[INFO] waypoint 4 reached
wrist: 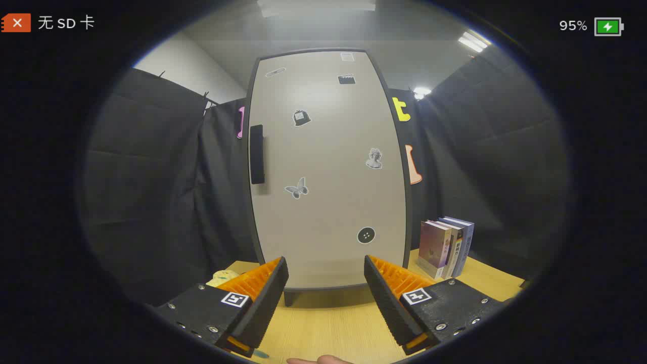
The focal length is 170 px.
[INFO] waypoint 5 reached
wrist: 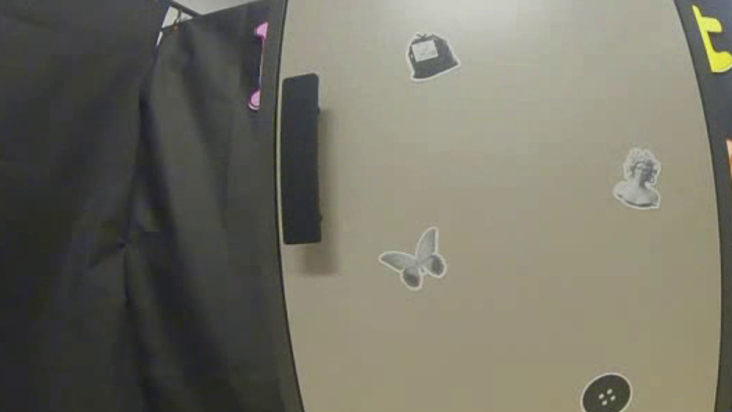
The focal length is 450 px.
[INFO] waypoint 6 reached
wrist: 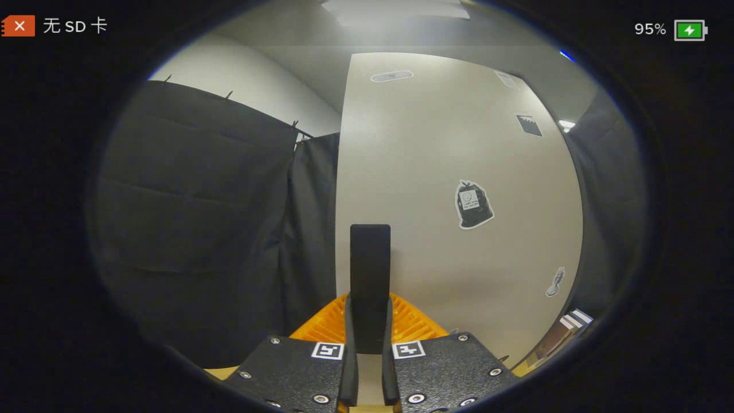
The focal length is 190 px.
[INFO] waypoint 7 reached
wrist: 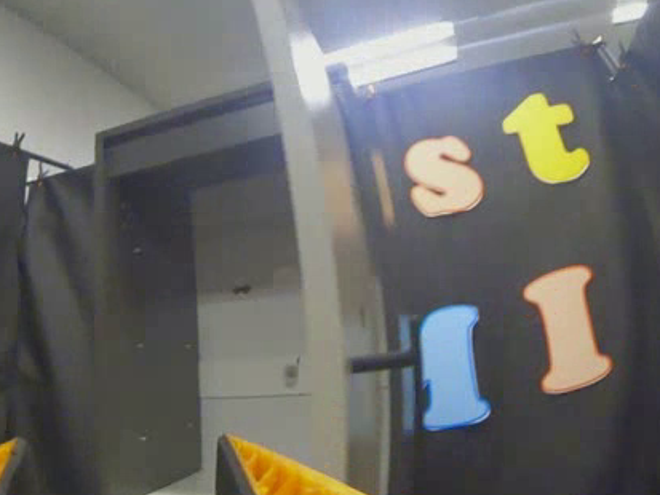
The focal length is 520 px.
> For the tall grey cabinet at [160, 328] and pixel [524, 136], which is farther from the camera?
pixel [524, 136]
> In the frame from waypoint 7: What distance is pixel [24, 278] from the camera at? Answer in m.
1.342
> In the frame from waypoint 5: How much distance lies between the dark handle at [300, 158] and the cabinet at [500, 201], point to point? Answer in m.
0.149
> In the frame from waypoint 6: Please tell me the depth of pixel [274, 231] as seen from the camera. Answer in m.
0.877
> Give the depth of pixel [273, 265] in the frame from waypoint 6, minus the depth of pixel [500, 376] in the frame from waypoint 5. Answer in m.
0.552
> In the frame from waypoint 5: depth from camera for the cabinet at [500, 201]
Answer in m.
0.316
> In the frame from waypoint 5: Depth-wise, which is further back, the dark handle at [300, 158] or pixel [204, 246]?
pixel [204, 246]
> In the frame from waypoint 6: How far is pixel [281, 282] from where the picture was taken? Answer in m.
0.865
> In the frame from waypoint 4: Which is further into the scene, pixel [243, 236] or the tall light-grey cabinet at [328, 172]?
pixel [243, 236]
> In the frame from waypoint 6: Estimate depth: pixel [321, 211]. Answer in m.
0.861
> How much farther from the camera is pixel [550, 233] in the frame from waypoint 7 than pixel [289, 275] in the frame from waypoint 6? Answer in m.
0.381
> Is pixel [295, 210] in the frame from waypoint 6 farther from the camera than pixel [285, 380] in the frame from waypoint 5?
yes
